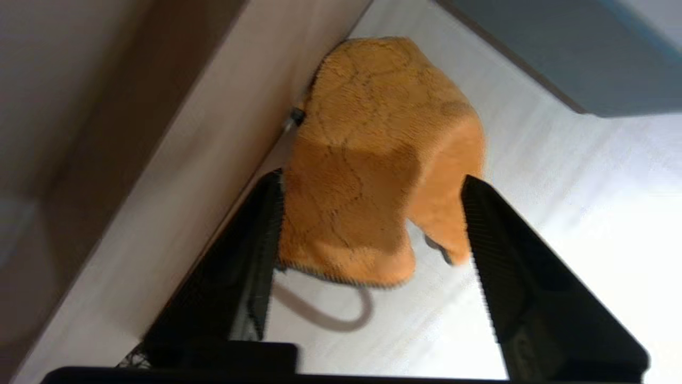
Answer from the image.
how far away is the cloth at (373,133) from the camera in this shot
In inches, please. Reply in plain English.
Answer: Somewhere near 7.0 in.
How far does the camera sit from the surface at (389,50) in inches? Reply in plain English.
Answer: It's 7.3 in away.
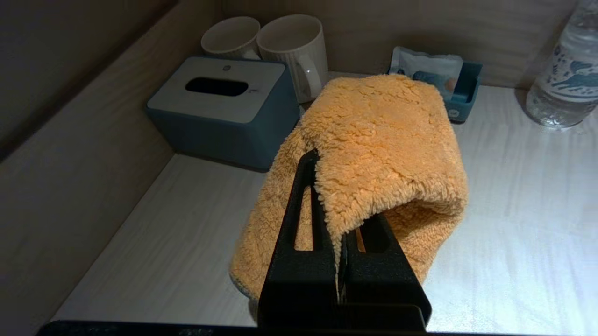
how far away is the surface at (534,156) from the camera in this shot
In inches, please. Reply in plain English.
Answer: Somewhere near 13.4 in.
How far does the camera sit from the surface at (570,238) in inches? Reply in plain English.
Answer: It's 11.2 in away.
